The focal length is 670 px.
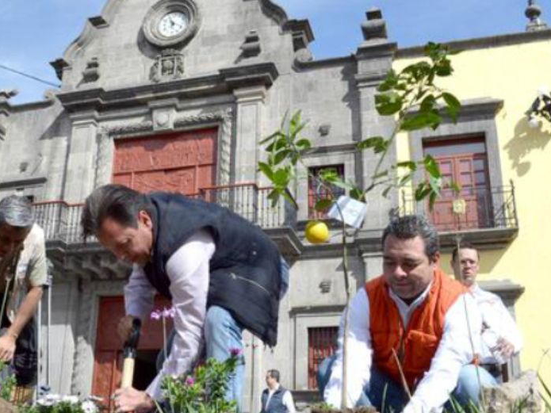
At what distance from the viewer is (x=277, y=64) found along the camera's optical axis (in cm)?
1483

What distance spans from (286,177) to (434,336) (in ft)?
3.30

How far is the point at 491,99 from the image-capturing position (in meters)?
13.1

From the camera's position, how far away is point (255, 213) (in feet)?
42.4

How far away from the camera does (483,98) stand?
13.2 meters

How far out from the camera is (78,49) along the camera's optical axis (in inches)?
668

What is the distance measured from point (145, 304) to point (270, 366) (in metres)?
9.18

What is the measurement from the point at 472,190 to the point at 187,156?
6.10 metres

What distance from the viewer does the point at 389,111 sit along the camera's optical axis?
342cm

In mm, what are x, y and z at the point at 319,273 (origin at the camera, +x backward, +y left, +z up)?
(-12798, -846, -1284)

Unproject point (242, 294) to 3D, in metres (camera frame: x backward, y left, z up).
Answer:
(-3.13, 0.15, -0.41)

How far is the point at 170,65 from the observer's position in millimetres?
15531

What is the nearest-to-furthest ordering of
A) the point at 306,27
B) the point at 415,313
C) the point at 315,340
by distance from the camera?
the point at 415,313
the point at 315,340
the point at 306,27

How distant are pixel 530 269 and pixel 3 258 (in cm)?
994

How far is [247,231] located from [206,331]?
0.58 metres

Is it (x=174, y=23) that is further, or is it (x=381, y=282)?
(x=174, y=23)

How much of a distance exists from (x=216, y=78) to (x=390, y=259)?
12.1 meters

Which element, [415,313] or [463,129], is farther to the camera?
[463,129]

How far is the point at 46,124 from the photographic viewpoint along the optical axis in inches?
639

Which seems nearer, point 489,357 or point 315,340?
point 489,357

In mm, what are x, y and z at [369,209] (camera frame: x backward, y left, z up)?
(-12996, -1824, -61)

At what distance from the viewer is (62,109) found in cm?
1628

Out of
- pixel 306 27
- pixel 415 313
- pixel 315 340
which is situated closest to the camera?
pixel 415 313
